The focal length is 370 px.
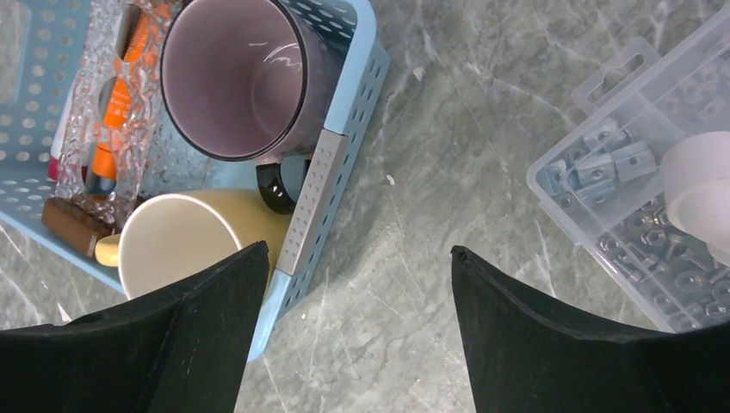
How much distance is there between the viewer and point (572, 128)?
22.9 centimetres

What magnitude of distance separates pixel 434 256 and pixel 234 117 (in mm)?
165

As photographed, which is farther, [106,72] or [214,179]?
[214,179]

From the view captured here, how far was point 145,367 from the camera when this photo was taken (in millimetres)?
70

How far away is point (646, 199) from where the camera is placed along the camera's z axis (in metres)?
0.190

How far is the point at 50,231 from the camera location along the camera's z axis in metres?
0.259

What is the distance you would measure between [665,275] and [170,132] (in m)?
0.350

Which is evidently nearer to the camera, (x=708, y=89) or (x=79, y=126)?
(x=708, y=89)

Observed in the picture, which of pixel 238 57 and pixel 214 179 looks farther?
pixel 214 179

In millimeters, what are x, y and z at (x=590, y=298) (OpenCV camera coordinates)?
(138, 59, 235)

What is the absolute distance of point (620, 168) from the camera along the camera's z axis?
21.2cm

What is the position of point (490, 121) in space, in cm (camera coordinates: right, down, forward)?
(7.7, -5.4, 24.2)

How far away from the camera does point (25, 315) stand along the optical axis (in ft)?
1.293

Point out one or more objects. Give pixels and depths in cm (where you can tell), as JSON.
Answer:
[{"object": "basket", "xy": [366, 77]}, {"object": "orange tube", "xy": [108, 155], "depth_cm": 24.9}, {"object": "purple mug", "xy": [232, 77], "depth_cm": 24.3}, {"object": "yellow mug", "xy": [180, 241], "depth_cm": 21.9}]

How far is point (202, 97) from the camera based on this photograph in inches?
8.77

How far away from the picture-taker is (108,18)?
0.235 meters

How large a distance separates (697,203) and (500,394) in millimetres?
121

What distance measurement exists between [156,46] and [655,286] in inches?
13.07
